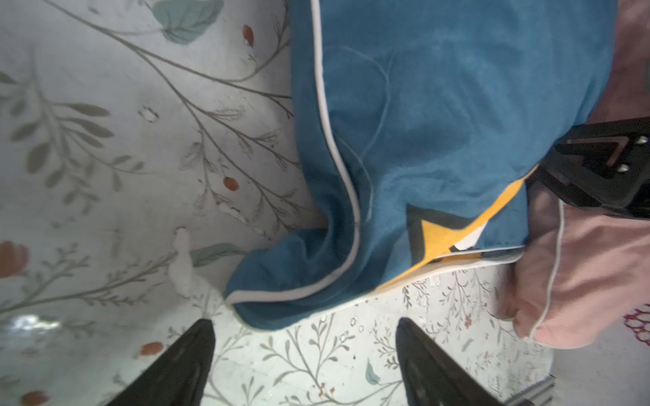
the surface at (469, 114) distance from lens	3.6 inches.
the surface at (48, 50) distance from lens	3.1 inches.
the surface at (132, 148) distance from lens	3.6 inches.
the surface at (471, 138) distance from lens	3.7 inches.
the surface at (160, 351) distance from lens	3.9 inches.
